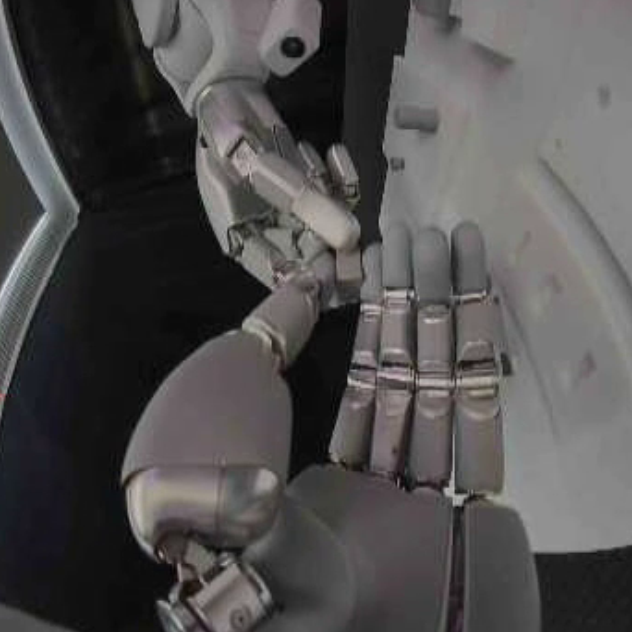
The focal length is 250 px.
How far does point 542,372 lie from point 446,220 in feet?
0.442

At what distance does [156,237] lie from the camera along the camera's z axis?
1.063 metres

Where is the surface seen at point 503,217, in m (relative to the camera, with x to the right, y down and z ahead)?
(0.117, -0.050, 0.126)

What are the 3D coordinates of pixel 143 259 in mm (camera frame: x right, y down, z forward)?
(-810, -216, 1005)

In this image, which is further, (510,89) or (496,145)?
(496,145)

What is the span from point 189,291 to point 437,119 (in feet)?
3.253

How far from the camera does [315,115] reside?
1.097 metres

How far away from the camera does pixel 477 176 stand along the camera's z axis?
147 mm

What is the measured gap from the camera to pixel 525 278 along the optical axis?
11.1 centimetres

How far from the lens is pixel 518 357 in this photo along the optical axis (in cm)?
12.7

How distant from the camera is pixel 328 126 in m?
1.141

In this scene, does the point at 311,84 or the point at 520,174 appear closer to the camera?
the point at 520,174

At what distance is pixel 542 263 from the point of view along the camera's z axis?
3.82 inches

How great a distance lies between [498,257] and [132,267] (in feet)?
4.283

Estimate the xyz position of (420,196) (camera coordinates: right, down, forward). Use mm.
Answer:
(106, -98, 232)

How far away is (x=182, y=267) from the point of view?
39.08 inches

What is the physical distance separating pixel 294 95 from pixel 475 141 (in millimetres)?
1162

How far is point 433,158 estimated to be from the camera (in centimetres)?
19.2

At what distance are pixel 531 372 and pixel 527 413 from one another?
0.071 ft

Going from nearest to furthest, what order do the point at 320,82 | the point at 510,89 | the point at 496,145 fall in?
the point at 510,89
the point at 496,145
the point at 320,82

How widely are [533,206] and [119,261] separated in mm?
1409

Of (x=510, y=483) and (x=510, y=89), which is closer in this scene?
(x=510, y=89)

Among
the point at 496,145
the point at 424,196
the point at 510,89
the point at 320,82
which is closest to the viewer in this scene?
the point at 510,89
